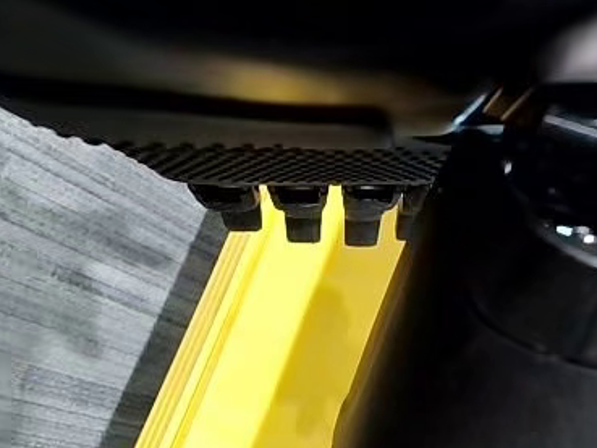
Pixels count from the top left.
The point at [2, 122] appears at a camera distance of 0.549 metres.
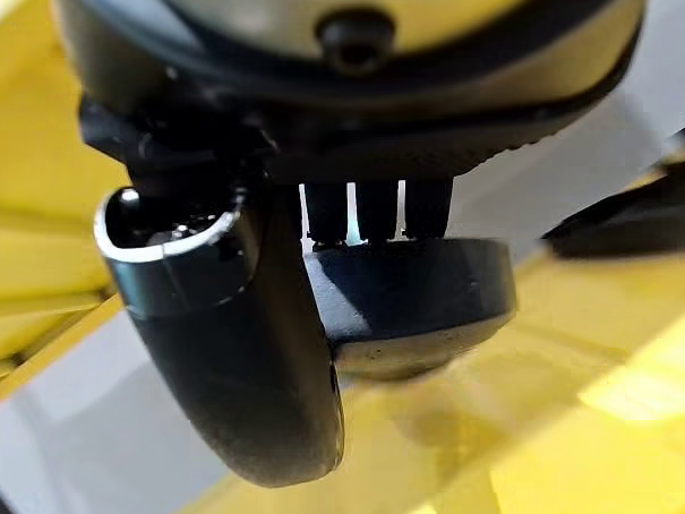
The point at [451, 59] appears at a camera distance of 0.046 metres.
